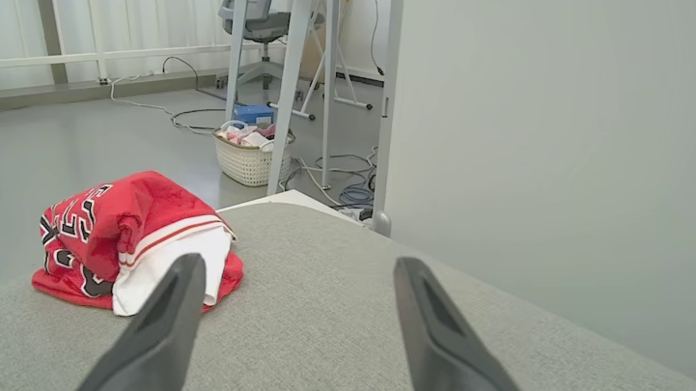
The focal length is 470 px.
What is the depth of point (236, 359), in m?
0.365
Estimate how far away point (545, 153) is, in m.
0.603
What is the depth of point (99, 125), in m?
2.375
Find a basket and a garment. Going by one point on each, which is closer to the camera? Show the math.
Basket: at (242, 160), depth: about 159.4 cm
Garment: at (131, 223), depth: about 38.9 cm
Comparison: 38.9 < 159.4
Answer: garment
